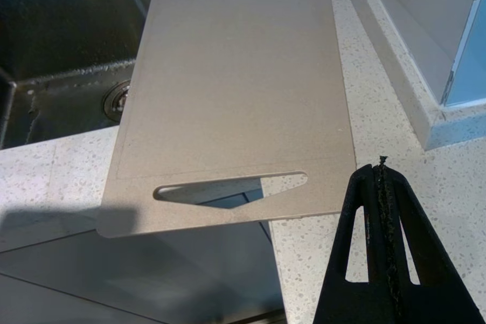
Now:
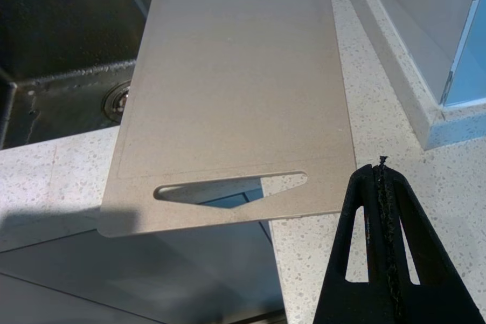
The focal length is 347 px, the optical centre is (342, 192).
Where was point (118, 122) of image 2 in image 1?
[118, 122]
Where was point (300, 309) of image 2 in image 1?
[300, 310]
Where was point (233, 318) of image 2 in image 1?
[233, 318]
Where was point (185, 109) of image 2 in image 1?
[185, 108]
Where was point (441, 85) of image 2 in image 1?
[441, 85]
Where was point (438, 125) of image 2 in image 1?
[438, 126]
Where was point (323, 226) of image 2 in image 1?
[323, 226]
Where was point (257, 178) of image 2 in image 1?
[257, 178]
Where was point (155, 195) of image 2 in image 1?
[154, 196]
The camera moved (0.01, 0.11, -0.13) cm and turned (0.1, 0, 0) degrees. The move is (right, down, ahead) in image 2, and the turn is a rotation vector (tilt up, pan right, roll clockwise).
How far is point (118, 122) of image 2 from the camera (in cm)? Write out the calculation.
Match in image 1: (118, 122)
Lens distortion: small
Corrected for the turn = (118, 122) rotated by (-0.1, 0, 0) degrees = (118, 123)
Disparity in y = 123 − 122 = 1 px, too small to triangulate
Depth ≈ 68.7 cm
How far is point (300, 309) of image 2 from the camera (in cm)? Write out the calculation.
Match in image 1: (300, 310)
Lens distortion: small
Corrected for the turn = (300, 310) rotated by (-0.1, 0, 0) degrees = (300, 311)
Disparity in y = 311 − 309 = 2 px, too small to triangulate
Depth ≈ 29.1 cm
